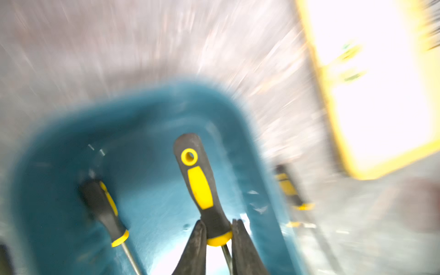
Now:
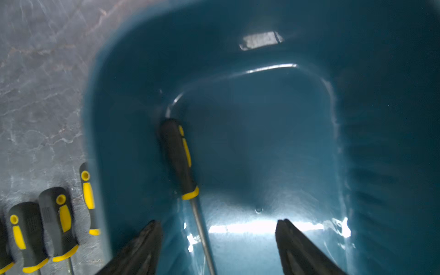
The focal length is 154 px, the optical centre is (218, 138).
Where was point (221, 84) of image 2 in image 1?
[131, 143]
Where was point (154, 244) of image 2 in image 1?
on the gripper
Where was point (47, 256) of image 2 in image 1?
out of view
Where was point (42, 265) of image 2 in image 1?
out of view
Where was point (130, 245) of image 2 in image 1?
on the gripper
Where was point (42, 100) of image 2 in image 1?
out of view
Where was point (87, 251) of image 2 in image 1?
out of view
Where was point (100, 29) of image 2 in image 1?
out of view
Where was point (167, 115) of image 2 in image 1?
[83, 178]
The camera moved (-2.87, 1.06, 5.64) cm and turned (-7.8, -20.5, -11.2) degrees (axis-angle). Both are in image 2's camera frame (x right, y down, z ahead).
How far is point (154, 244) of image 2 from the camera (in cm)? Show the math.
Match in image 1: it moves with the camera, so can't triangulate
Estimated depth ≈ 8.4 cm
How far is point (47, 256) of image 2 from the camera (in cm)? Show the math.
Match in image 1: out of view, so can't triangulate
Estimated depth ≈ 15.3 cm
